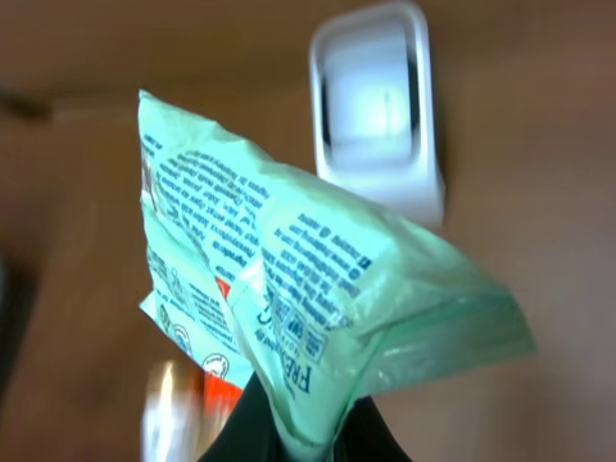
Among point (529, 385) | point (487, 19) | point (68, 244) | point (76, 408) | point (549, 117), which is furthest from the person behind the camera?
point (68, 244)

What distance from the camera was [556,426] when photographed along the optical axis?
25.6 cm

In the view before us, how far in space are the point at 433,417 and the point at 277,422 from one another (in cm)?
25.8

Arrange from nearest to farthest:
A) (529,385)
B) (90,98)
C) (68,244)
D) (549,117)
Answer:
(529,385) → (549,117) → (68,244) → (90,98)

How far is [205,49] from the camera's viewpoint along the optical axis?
45.8 centimetres

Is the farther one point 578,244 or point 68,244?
point 68,244

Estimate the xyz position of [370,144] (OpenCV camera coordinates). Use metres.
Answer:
(0.045, -0.062, 0.300)

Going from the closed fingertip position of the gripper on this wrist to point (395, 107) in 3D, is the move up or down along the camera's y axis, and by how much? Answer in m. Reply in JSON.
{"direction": "up", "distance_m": 0.121}

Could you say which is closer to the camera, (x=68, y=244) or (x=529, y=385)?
(x=529, y=385)

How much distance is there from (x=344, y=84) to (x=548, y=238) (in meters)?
0.18

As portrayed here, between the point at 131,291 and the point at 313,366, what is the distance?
17.33 inches

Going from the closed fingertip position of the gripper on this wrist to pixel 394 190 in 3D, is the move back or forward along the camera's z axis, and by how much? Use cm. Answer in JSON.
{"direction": "forward", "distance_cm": 20.7}

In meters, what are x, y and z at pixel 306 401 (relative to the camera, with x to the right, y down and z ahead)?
(0.000, 0.030, 0.073)

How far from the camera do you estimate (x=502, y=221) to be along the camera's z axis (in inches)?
12.11

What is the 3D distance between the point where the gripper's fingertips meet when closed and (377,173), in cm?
22.2

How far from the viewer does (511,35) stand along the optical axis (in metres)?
0.35

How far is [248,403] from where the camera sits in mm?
71

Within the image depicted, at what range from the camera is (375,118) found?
298 mm

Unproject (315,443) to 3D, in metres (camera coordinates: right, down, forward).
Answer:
(0.001, 0.036, 0.071)

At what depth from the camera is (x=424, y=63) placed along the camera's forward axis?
28.3 centimetres

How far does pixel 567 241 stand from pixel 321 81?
0.693 feet

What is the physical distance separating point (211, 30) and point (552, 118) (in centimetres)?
33.0

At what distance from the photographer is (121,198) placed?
1.733 ft

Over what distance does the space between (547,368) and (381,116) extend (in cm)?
20.2

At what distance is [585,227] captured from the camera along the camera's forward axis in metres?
0.28

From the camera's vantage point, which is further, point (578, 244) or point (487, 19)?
point (487, 19)

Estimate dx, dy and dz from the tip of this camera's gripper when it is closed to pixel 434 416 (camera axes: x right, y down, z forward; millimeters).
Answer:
(87, 95, 194)
